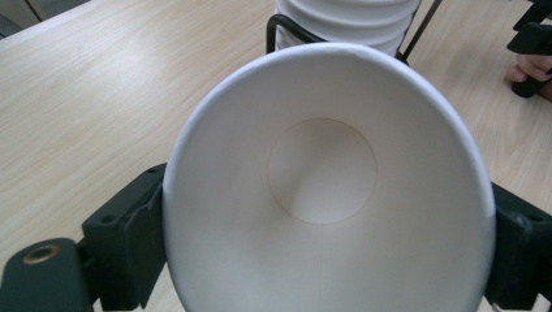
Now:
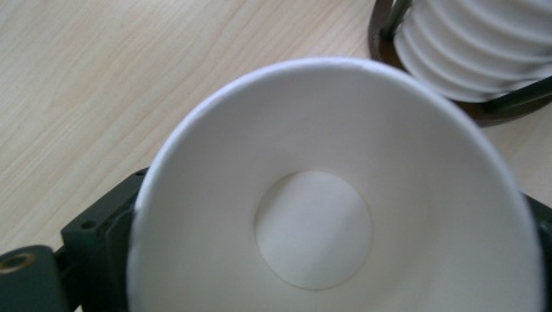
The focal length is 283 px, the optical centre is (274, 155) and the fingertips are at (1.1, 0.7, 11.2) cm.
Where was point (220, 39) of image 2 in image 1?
[172, 115]
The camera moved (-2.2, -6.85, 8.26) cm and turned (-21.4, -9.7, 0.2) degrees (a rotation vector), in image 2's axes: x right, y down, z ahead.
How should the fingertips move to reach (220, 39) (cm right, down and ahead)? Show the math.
Same point in image 1: (172, 115)
Lens distortion: small
Corrected for the turn = (172, 115) rotated by (21.4, 9.7, -0.2) degrees = (214, 1)
Shift in y = 1 − 39 = -38 px
Pixels from centre = 1 − 155 = -154 px
Depth = (focal length × move down − pixels from centre × move ahead) / shift = (283 × (-6.85) − (-154) × 8.26) / (-38) = (-1938.55 − (-1272.04)) / (-38) = -666.51 / (-38) = 17.5 cm
Right of the camera = (x − centre x) × depth / focal length = (220 − 274) × 17.5 / 283 = -3.3 cm
Down from the camera = (y − centre y) × depth / focal length = (39 − 155) × 17.5 / 283 = -7.2 cm
From the fingertips = (right, down, depth) − fingertips = (-3.3, -7.2, 17.5) − (1.1, 0.7, 11.2) = (-4.4, -7.9, 6.3) cm
Is that point where the fingertips would close? no
